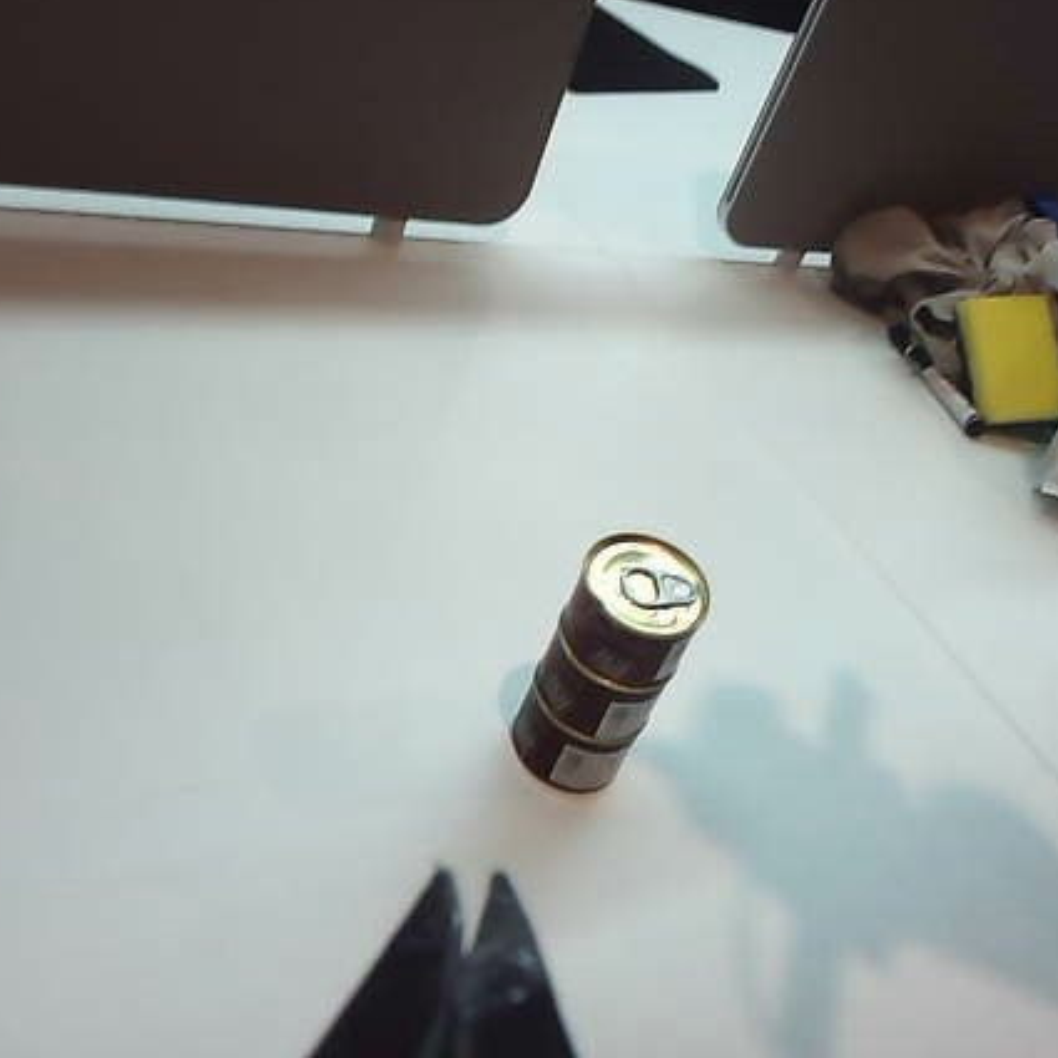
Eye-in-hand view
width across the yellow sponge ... 7.5 cm
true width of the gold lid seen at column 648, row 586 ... 5.2 cm
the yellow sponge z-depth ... 91.4 cm
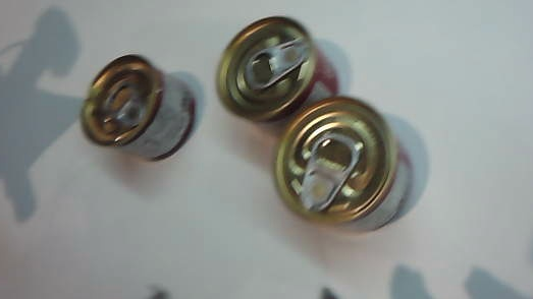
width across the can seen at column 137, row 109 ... 6.3 cm
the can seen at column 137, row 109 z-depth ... 25.5 cm
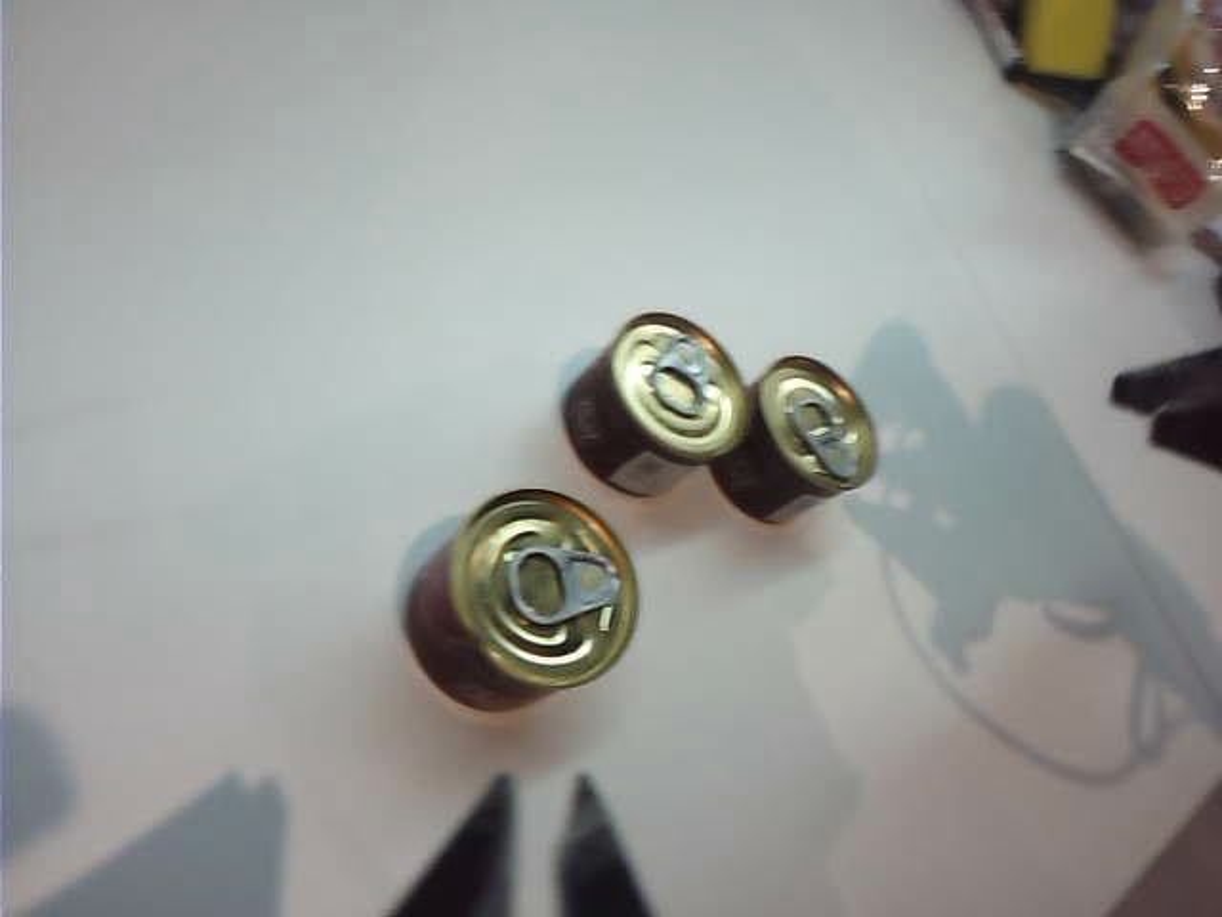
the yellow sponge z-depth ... 66.4 cm
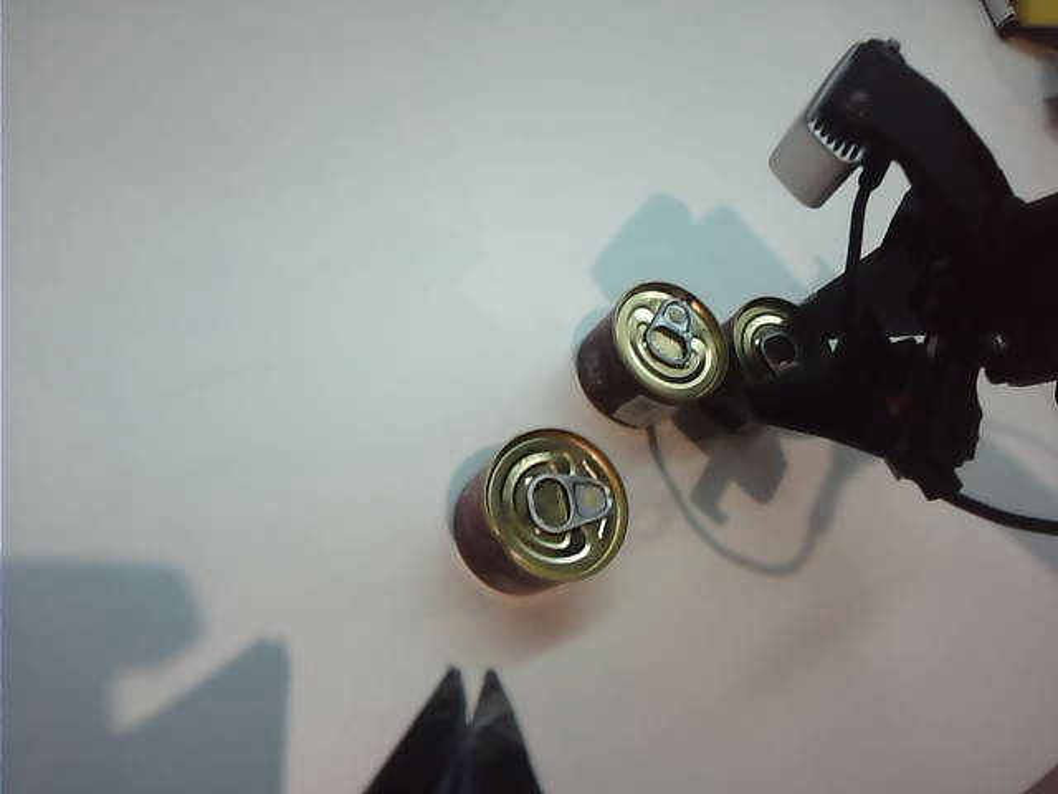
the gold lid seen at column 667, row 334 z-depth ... 30.6 cm
